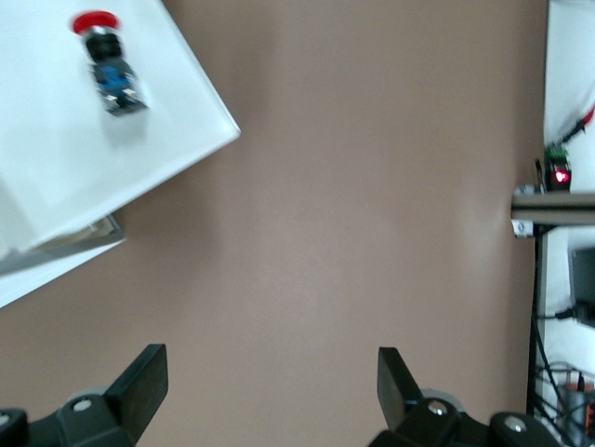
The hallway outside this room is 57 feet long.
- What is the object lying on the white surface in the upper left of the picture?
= It is a push-button switch with a round red top and a dark body.
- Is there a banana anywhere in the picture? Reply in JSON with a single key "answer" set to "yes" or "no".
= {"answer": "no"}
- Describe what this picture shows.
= Two black gripper fingers reach in from the bottom over a plain brown surface, with a white surface holding a red-topped switch at the upper left and some cables and electronics along the right edge.
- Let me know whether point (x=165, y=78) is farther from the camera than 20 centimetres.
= Yes
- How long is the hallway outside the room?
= The hallway is 57 feet long.
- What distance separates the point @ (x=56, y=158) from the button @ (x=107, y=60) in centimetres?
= 10.2
